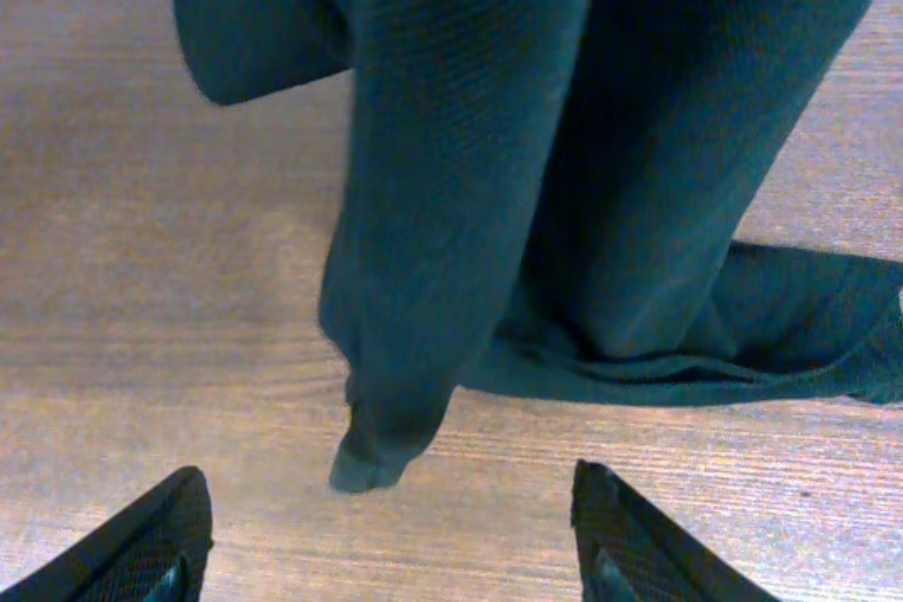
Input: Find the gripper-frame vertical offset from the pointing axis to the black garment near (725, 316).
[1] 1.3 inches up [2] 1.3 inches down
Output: [2] 1.3 inches down
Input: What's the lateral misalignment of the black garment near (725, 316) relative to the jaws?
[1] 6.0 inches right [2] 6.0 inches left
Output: [1] 6.0 inches right
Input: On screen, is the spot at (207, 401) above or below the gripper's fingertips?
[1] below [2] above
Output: [2] above
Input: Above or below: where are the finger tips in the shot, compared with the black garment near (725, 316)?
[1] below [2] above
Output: [1] below
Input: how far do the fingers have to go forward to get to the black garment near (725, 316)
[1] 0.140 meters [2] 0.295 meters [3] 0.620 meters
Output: [1] 0.140 meters
